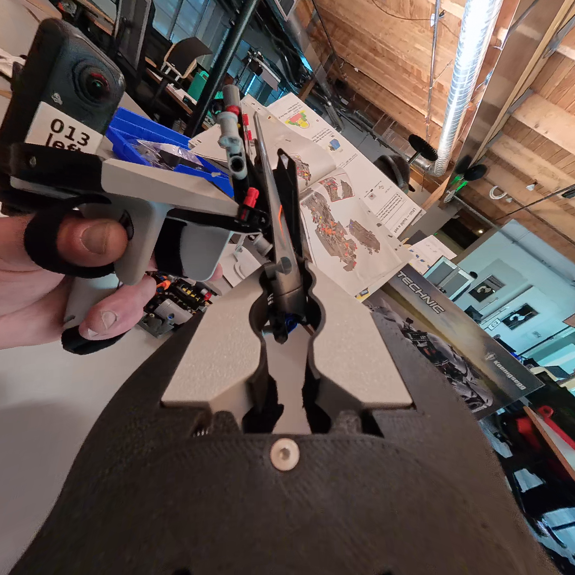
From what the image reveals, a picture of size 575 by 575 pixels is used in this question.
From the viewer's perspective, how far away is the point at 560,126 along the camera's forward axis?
3.136 metres

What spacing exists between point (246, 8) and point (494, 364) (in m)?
1.316

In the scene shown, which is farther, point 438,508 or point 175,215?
point 175,215

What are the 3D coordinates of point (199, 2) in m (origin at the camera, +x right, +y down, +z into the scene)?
(-1.819, -5.883, 4.976)

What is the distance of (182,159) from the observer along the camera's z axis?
68.0cm

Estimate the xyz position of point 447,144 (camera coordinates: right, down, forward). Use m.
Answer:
(2.789, -2.486, 4.203)

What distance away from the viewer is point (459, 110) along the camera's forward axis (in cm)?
323.3

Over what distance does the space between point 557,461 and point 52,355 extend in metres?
2.924

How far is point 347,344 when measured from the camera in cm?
8.0

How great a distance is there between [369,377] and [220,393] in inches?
1.65

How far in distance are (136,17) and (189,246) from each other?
1777 mm

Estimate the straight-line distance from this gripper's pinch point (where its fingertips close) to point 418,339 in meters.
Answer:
0.484

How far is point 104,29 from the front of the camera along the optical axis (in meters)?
2.816

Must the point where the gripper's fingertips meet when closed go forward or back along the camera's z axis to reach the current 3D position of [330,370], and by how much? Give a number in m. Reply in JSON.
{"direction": "back", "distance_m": 0.081}

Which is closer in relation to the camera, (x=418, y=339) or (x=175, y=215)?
(x=175, y=215)

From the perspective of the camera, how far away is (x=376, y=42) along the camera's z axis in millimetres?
4443

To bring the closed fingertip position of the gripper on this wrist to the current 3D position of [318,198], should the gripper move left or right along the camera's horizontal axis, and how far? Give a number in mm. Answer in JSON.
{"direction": "right", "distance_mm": 59}

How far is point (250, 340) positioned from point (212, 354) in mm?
13

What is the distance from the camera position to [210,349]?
0.078 m

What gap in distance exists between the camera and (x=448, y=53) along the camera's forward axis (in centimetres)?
348.6

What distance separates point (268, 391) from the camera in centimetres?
37.4

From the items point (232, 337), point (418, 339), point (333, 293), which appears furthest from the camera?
point (418, 339)

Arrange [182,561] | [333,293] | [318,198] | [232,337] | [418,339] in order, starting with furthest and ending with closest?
[418,339] > [318,198] > [333,293] > [232,337] > [182,561]

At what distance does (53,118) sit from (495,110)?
427.9cm

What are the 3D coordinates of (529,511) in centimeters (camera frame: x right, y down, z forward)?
(203.9, 189.2, 203.6)

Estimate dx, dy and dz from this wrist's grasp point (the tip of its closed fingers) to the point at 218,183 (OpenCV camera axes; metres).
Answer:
(-0.196, -0.277, 0.526)

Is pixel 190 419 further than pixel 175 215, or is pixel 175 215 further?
pixel 175 215
